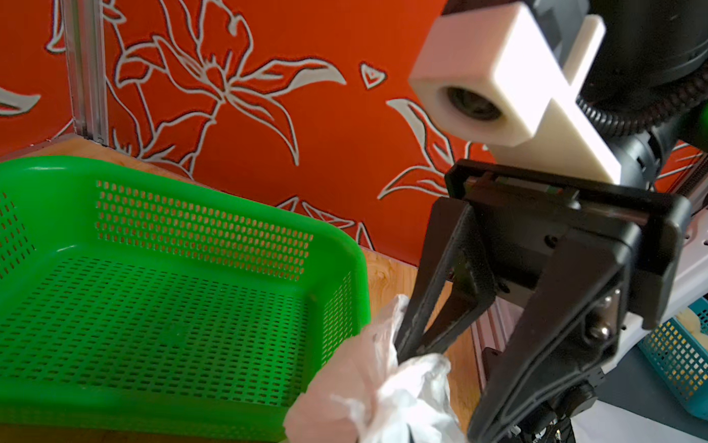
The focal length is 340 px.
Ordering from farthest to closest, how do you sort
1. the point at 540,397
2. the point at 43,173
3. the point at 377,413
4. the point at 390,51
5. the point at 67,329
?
the point at 390,51 > the point at 43,173 > the point at 67,329 > the point at 540,397 > the point at 377,413

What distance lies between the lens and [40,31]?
54.7 centimetres

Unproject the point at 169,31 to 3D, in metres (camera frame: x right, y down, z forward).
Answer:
(-0.285, -0.276, 0.592)

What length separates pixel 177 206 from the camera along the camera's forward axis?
17.16 inches

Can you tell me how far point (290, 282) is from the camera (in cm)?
48.9

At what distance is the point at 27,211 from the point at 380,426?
1.483 feet

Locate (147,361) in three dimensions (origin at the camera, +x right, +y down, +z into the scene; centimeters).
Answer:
(-19.9, 12.9, 35.2)

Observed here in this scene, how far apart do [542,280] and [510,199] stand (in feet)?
0.123

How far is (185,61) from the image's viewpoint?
60.9cm

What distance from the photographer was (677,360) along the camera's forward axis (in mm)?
554

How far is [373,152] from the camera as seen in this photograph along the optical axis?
627 millimetres

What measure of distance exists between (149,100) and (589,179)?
0.705m

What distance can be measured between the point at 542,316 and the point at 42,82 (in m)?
0.730

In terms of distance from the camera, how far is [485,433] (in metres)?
0.123

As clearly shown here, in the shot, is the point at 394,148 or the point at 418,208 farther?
the point at 418,208

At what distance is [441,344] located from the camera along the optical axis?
16.3 cm

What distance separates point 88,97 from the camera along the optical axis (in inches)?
25.12

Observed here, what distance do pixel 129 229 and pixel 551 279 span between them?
1.530 feet

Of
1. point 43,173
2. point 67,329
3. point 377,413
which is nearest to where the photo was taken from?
point 377,413

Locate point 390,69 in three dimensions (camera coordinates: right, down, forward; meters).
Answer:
(0.063, -0.226, 0.562)

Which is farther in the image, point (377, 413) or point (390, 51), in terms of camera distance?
point (390, 51)

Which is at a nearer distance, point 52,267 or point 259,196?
point 52,267

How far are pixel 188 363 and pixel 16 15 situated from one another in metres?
0.493
